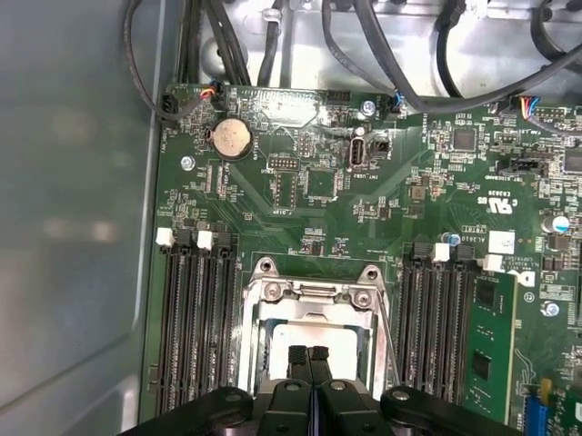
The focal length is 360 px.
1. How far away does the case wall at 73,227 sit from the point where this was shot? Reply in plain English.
The case wall at 73,227 is at a depth of 0.132 meters.
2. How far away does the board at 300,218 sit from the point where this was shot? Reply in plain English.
The board at 300,218 is at a depth of 0.191 meters.
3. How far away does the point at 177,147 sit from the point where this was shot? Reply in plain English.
The point at 177,147 is at a depth of 0.195 meters.
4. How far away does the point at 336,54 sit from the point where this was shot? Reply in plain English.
The point at 336,54 is at a depth of 0.207 meters.
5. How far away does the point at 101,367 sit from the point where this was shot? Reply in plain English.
The point at 101,367 is at a depth of 0.157 meters.
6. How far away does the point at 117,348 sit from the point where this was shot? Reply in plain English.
The point at 117,348 is at a depth of 0.171 meters.
